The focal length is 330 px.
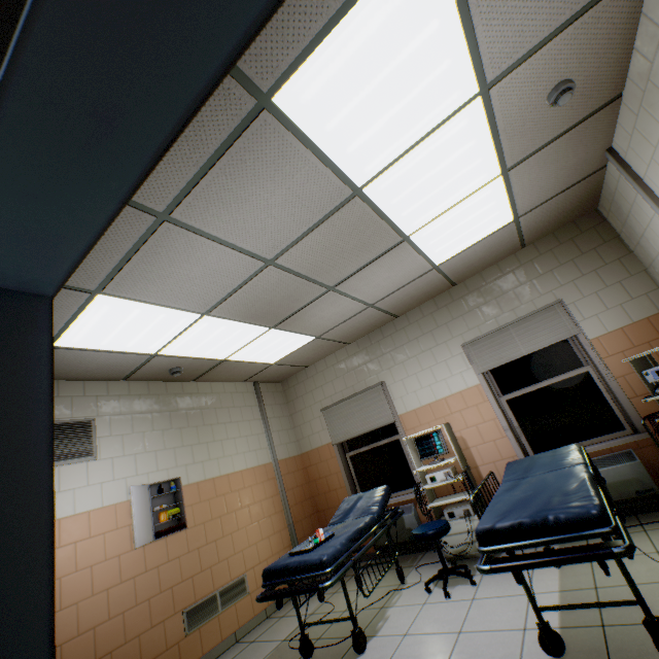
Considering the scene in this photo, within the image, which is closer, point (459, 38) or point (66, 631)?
point (459, 38)

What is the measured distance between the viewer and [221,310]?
350cm

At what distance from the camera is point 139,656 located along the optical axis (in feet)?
10.5

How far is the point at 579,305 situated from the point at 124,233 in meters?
4.89

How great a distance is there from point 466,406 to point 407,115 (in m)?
3.85

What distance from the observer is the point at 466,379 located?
4.73 meters

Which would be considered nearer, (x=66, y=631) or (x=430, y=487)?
(x=66, y=631)

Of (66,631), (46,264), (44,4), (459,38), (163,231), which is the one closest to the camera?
(44,4)

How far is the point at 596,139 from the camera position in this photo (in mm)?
2914

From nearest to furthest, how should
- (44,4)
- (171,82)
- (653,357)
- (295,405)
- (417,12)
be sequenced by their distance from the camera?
1. (44,4)
2. (171,82)
3. (417,12)
4. (653,357)
5. (295,405)

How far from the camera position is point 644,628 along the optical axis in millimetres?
2039

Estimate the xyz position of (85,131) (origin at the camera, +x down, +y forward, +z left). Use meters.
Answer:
(-0.31, 0.52, 0.38)

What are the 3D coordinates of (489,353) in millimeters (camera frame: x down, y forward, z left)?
(333, 4539, -2206)

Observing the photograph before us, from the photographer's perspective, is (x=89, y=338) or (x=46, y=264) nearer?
(x=46, y=264)

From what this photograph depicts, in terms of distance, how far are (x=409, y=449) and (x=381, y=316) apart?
1.97m

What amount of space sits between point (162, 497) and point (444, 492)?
3740 mm

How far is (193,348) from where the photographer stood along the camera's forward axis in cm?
409

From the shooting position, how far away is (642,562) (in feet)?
8.84

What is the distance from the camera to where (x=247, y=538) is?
15.1 ft

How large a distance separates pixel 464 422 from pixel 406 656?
109 inches

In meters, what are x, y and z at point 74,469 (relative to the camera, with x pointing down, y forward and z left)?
(1.47, 3.48, 2.69)

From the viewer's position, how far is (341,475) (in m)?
5.65

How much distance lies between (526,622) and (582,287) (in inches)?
142
